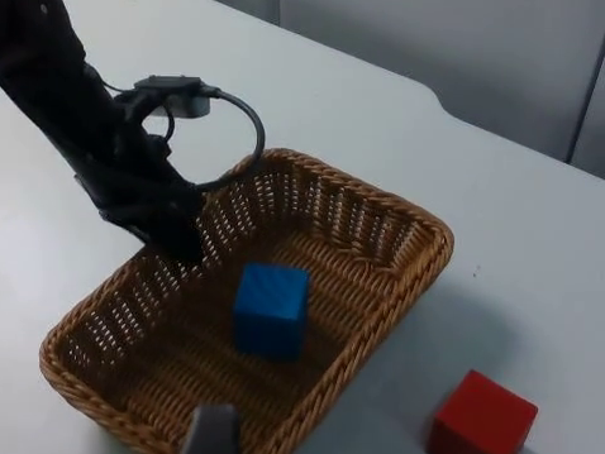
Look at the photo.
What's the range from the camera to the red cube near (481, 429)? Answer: 50 cm
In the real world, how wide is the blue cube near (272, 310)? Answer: 5 cm
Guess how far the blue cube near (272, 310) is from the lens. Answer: 56 cm
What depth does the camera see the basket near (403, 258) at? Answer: 63 cm
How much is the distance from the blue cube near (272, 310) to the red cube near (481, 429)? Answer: 16 cm
